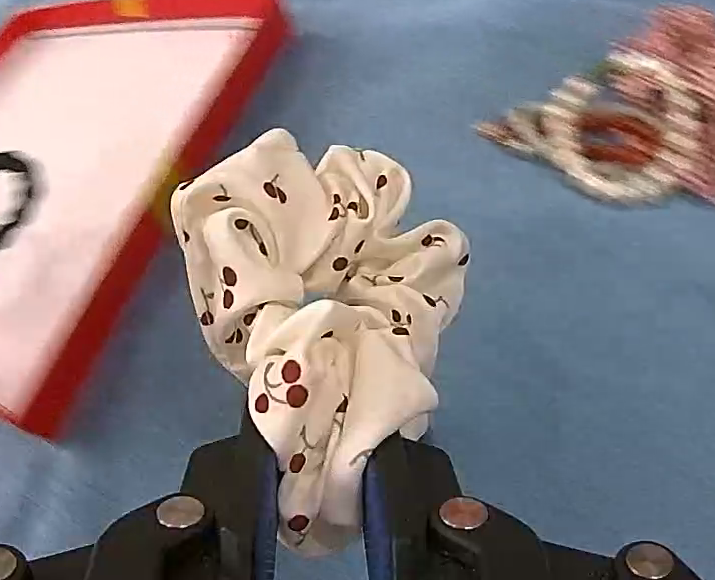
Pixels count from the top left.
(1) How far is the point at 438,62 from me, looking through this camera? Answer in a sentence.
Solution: Looking through the camera, the point at 438,62 is about 29.2 centimetres away.
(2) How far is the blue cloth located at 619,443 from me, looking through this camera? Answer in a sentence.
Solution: Looking through the camera, the blue cloth located at 619,443 is about 18.8 centimetres away.
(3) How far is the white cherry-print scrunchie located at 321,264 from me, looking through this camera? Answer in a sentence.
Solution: Looking through the camera, the white cherry-print scrunchie located at 321,264 is about 12.2 centimetres away.
